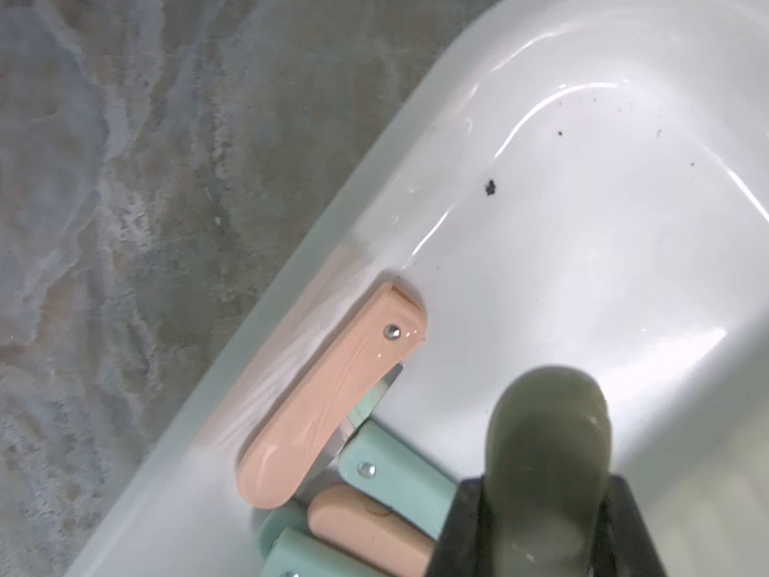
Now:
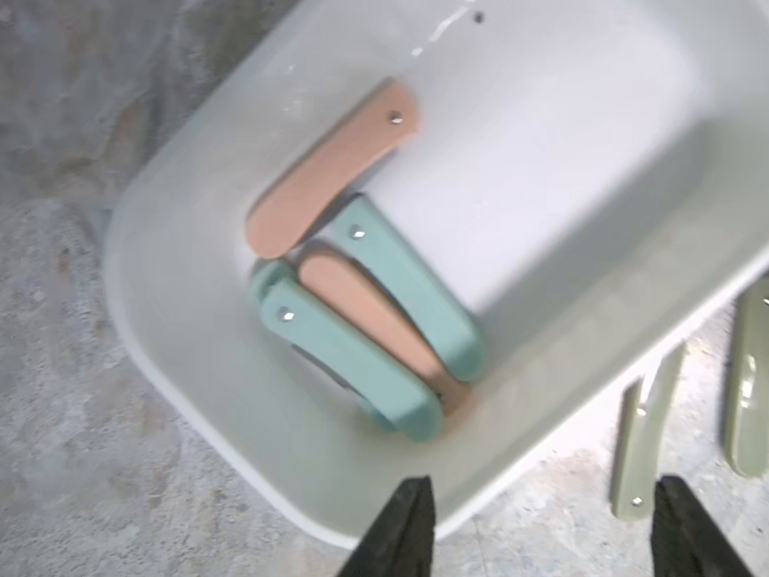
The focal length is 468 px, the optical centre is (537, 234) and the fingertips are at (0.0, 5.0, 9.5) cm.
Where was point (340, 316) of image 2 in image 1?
[362, 564]
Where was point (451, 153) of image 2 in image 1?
[475, 359]
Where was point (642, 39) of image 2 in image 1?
[722, 190]
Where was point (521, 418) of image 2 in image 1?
out of view
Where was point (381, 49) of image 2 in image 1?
[374, 254]
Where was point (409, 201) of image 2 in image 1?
[429, 411]
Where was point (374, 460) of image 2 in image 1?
out of view
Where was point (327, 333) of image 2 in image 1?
out of view
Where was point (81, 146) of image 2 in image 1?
[7, 331]
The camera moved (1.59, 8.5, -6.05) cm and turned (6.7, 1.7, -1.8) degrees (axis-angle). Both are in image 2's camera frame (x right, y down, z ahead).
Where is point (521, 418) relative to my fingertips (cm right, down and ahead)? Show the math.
In image 1: out of view, so can't triangulate
Estimated depth ≈ 20.0 cm
Right of the camera ≈ -0.7 cm
Down from the camera ≈ 7.4 cm
Offset = (right, down, depth) - fingertips = (-0.7, 7.4, 20.0) - (0.0, 5.0, 9.5) = (-0.7, 2.4, 10.5) cm
Is that point where the fingertips would close? no
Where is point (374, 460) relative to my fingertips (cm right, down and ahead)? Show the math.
In image 1: out of view, so can't triangulate
Estimated depth ≈ 21.6 cm
Right of the camera ≈ -7.5 cm
Down from the camera ≈ 9.8 cm
Offset = (right, down, depth) - fingertips = (-7.5, 9.8, 21.6) - (0.0, 5.0, 9.5) = (-7.5, 4.8, 12.1) cm
Is that point where the fingertips would close? no
